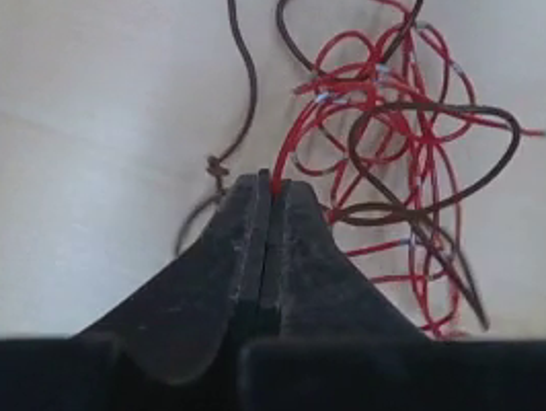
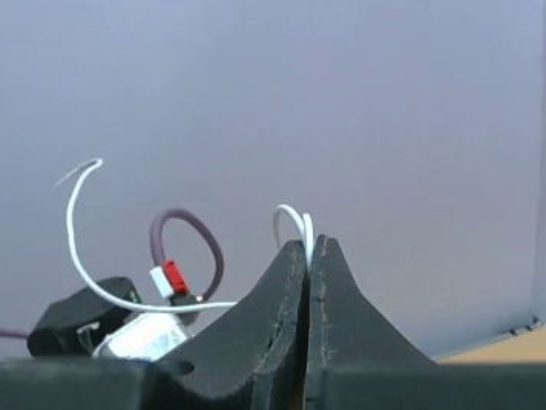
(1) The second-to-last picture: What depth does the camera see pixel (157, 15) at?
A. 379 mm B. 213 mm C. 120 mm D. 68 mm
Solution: B.
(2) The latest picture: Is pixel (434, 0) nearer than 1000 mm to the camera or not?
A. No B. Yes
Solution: B.
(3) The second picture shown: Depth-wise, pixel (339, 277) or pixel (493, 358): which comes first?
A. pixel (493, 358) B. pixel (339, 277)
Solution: B.
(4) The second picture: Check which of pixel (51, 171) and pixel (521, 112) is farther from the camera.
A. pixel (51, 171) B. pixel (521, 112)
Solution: B.
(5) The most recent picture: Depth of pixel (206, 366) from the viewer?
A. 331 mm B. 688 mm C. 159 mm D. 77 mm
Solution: D.
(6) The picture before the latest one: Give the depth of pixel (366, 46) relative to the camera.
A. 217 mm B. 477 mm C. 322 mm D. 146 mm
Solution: A.
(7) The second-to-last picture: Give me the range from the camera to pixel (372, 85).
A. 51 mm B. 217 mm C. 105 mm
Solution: B.
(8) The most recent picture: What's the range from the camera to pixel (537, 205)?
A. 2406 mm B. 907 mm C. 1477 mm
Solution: B.
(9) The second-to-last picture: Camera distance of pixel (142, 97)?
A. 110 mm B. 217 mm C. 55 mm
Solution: B.
